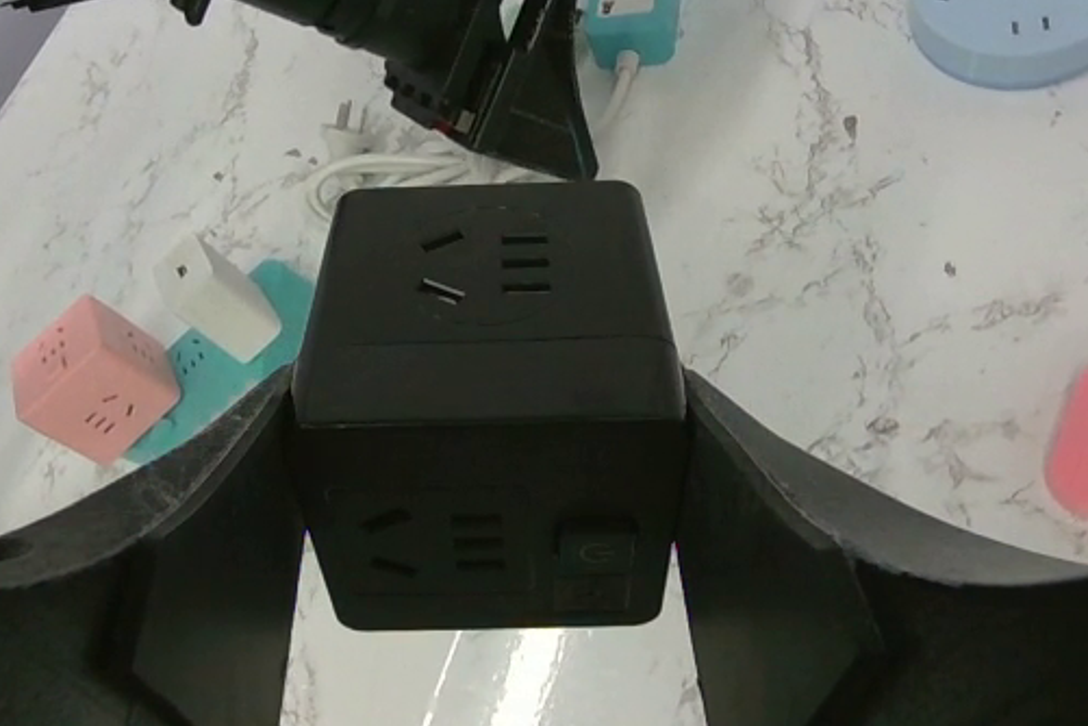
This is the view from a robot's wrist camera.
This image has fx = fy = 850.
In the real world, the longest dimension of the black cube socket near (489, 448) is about 0.077 m.
